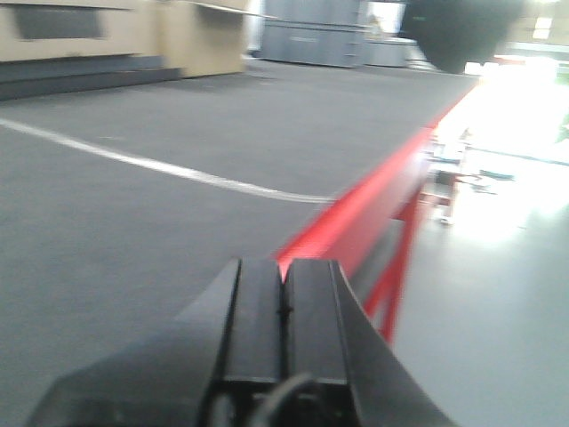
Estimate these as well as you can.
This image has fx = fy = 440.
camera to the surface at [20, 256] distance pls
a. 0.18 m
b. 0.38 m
b
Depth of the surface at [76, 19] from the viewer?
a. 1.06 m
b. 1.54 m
a
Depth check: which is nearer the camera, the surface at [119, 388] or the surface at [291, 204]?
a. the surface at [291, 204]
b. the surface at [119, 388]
b
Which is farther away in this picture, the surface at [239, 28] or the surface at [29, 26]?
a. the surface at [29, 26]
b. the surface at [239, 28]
b
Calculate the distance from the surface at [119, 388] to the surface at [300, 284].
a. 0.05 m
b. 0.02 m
a
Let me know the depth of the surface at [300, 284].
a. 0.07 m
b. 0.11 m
b
